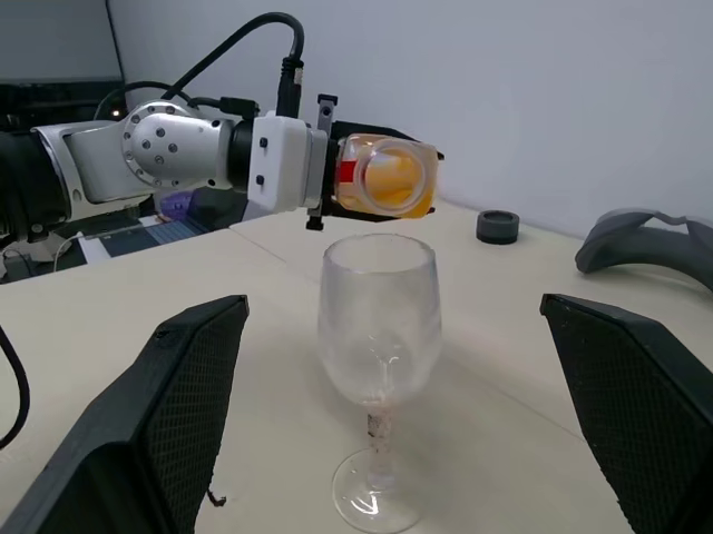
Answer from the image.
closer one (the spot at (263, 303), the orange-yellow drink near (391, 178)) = the orange-yellow drink near (391, 178)
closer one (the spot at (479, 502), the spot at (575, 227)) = the spot at (479, 502)
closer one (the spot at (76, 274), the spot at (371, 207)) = the spot at (371, 207)
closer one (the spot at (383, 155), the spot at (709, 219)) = the spot at (383, 155)
